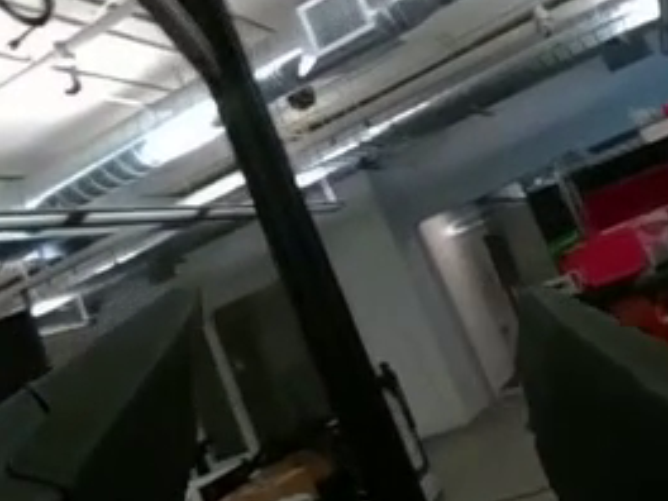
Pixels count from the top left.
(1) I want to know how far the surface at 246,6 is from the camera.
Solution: Roughly 163 inches.
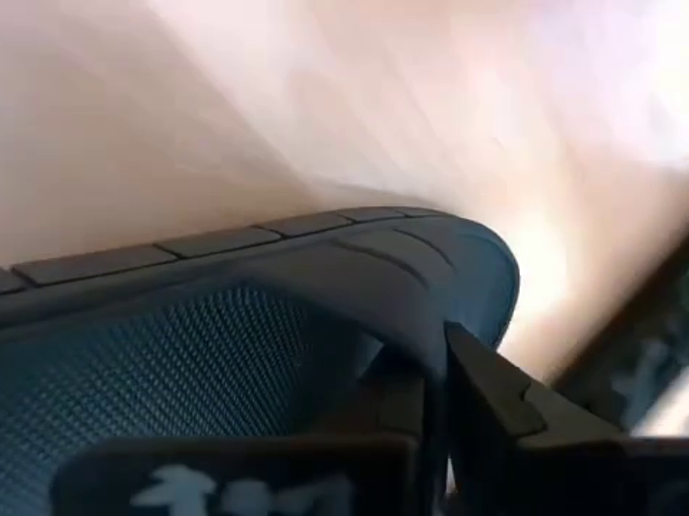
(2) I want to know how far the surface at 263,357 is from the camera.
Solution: Roughly 5 inches.
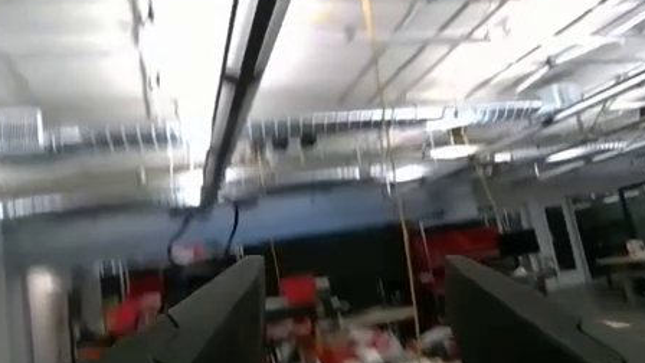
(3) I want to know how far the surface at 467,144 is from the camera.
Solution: Roughly 221 inches.
